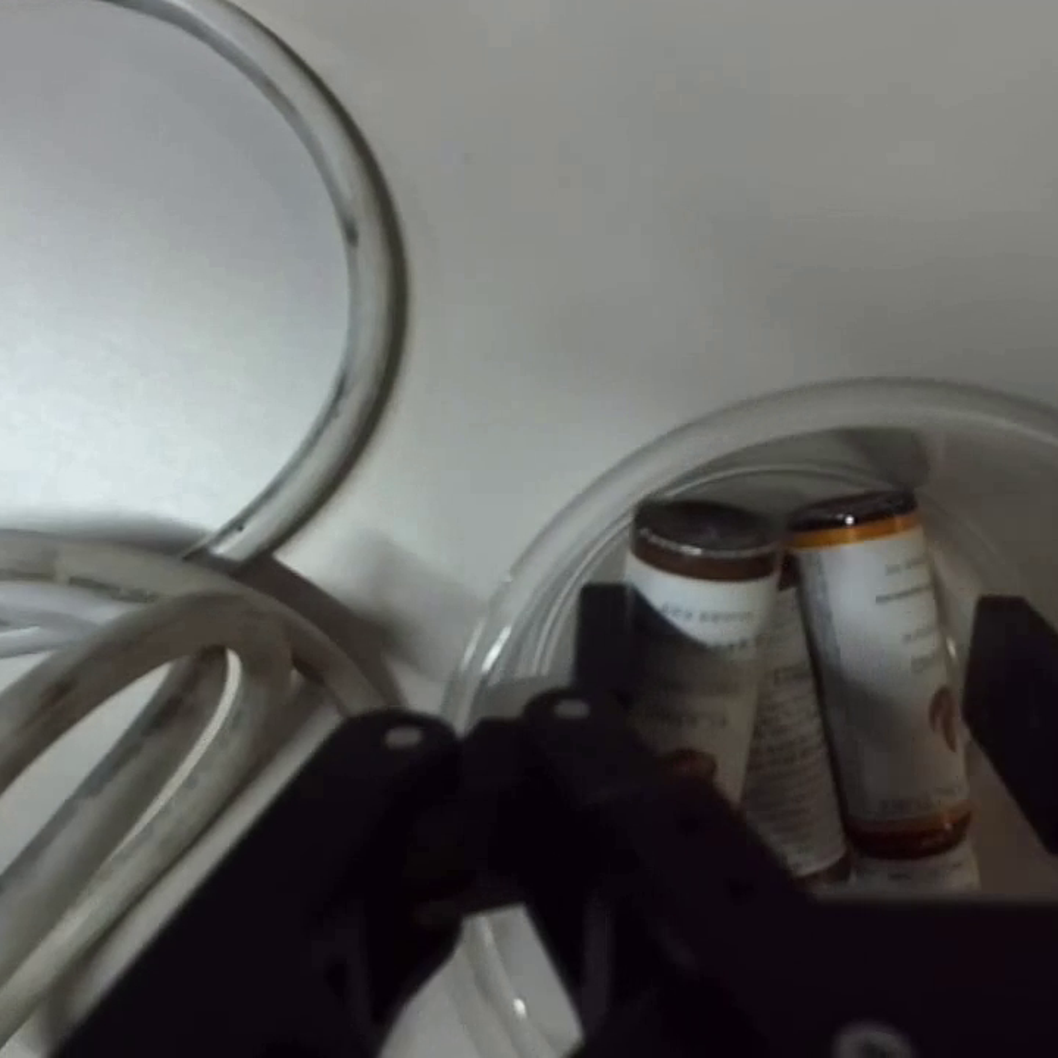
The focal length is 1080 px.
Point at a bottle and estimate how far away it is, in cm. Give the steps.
Location: (857, 538)
Endpoints: (849, 495), (920, 859)
Size in pixels = √((920 - 849)² + (859 - 495)²) = 371 px
Real size ≈ 6.0 cm
Depth = focal length × real size / size in pixels = 1080 × 6.0 / 371 = 17.5 cm
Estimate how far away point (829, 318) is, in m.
0.211
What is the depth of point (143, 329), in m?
0.205
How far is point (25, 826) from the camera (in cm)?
21.0
